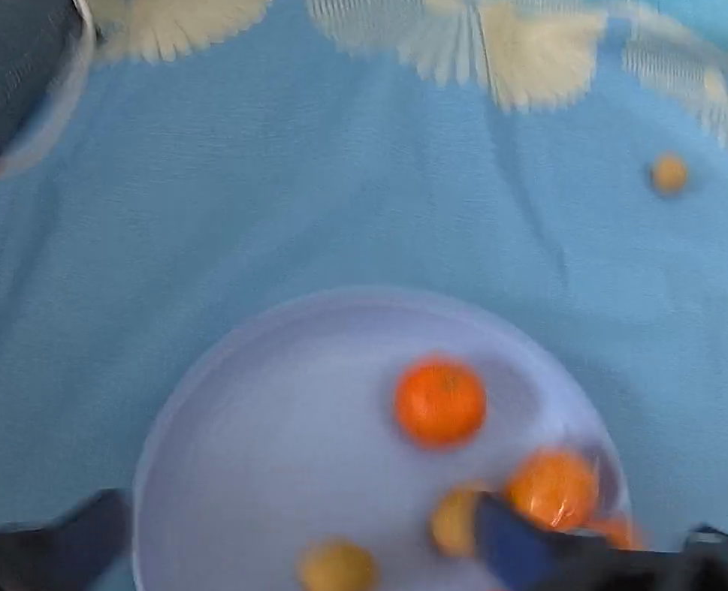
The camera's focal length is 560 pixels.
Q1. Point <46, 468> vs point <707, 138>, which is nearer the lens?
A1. point <46, 468>

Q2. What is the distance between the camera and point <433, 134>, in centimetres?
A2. 34.3

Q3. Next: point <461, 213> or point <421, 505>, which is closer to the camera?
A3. point <421, 505>

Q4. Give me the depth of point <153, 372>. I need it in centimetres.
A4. 23.2

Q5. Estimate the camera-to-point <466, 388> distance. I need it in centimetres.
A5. 22.3

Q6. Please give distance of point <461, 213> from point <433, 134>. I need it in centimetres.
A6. 6.4

